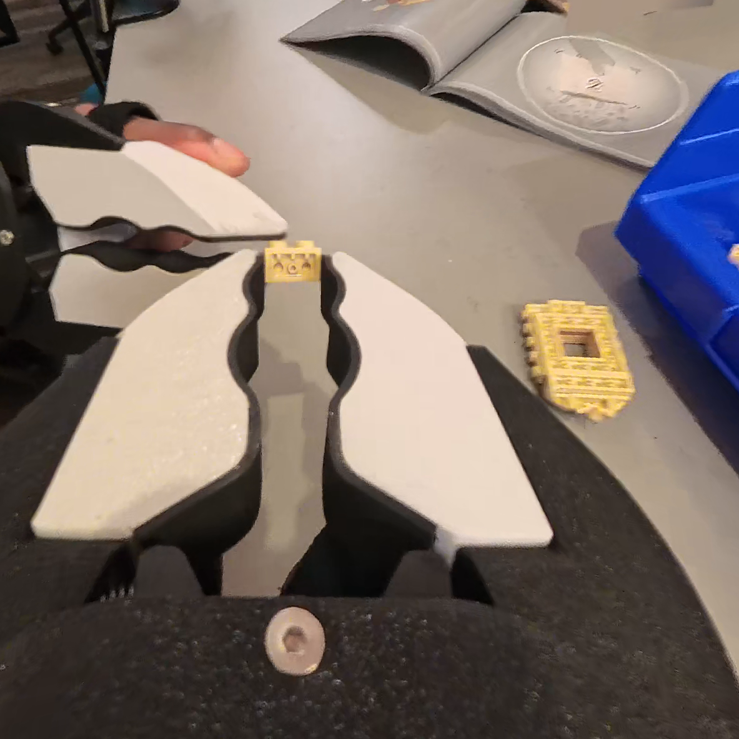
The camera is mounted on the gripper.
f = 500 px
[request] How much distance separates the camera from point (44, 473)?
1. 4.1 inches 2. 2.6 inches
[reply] 2. 2.6 inches
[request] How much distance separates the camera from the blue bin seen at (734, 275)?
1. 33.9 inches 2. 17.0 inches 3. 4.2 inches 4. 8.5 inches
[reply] 4. 8.5 inches
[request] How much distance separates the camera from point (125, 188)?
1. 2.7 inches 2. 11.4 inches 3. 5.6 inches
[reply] 3. 5.6 inches
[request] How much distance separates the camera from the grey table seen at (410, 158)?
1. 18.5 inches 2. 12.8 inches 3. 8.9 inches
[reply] 2. 12.8 inches
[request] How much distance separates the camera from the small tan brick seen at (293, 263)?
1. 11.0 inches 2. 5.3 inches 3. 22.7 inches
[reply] 2. 5.3 inches
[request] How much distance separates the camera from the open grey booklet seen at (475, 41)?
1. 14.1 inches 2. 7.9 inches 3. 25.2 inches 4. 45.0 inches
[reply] 1. 14.1 inches
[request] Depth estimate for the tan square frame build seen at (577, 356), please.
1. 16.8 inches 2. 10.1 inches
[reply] 2. 10.1 inches
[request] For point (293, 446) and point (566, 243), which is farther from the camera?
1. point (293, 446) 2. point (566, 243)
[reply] 2. point (566, 243)
